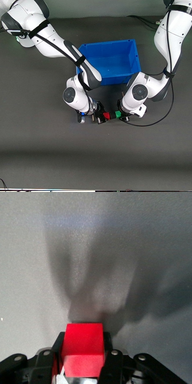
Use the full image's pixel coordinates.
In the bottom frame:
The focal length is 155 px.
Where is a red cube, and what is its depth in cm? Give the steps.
Location: (83, 344)
Edges: (61, 350), (104, 350)
Size in pixels = 104 − 61 = 43 px
Physical size ≈ 3.5 cm
Distance from the camera = focal length × physical size ÷ size in pixels = 155 × 3.5 ÷ 43 = 12.6 cm
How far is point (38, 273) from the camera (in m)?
0.131
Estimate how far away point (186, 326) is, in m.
0.139
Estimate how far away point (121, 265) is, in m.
0.115
